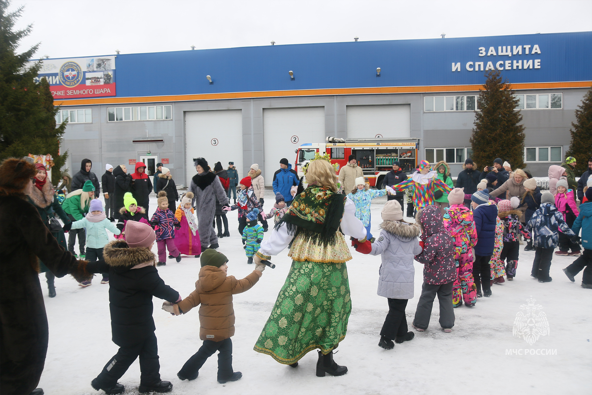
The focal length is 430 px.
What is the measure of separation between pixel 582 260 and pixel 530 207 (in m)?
2.35

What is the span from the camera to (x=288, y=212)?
349 cm

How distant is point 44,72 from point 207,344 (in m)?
33.0

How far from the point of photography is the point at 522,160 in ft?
81.9

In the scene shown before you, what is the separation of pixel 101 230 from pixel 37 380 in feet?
11.8

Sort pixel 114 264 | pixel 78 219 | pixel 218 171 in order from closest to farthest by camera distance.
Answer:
pixel 114 264
pixel 78 219
pixel 218 171

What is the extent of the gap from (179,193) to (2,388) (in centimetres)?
2362

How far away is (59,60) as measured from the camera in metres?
29.7

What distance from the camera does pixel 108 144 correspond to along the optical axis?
29375 millimetres

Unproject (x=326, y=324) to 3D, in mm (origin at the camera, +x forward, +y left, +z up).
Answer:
(3447, -247, -1020)

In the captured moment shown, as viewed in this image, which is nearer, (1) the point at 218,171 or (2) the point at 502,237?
(2) the point at 502,237

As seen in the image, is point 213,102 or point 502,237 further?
point 213,102

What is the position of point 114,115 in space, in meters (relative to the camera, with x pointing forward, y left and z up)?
(29.45, 12.45, 5.60)

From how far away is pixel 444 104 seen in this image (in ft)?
88.8

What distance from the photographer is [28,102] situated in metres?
11.5

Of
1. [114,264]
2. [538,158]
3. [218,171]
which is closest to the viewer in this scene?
[114,264]

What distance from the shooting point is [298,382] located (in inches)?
133

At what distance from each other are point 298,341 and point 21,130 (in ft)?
36.6

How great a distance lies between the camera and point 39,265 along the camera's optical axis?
9.75 feet

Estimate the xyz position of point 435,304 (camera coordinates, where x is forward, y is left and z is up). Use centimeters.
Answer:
(533, -173, -133)

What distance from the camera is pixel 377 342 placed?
416 cm

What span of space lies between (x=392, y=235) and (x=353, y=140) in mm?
19601
